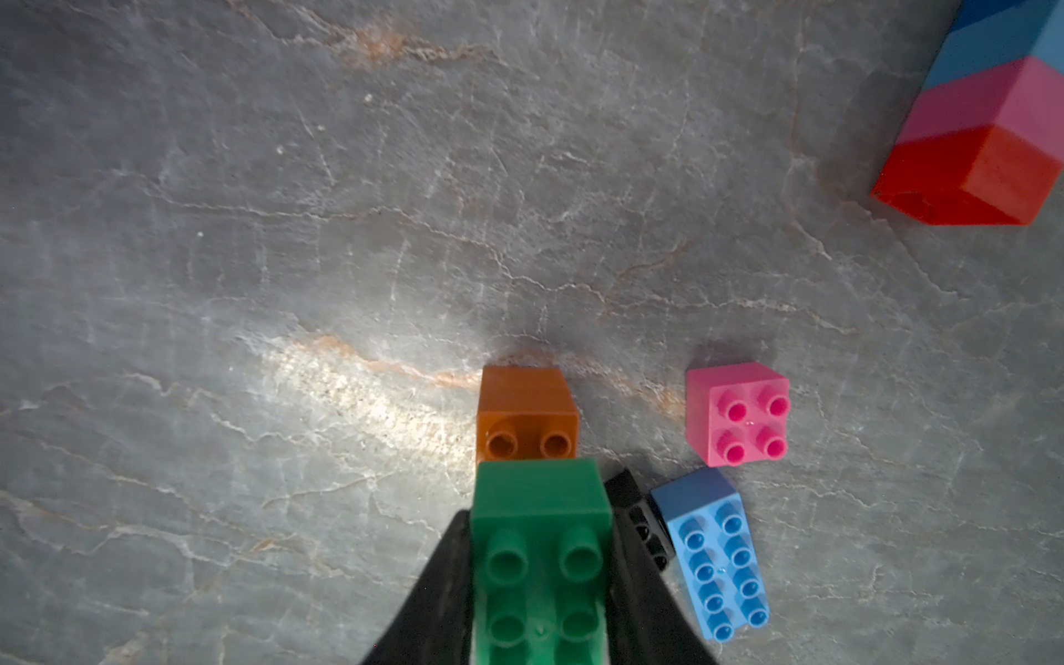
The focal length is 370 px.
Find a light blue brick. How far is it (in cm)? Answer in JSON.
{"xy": [700, 504], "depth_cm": 15.3}
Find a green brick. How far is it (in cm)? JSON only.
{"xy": [541, 518], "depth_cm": 8.0}
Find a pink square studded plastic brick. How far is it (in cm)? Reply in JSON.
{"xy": [737, 395], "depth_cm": 14.0}
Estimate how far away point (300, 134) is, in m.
0.124
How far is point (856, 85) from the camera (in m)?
0.138
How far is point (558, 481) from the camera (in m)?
0.088
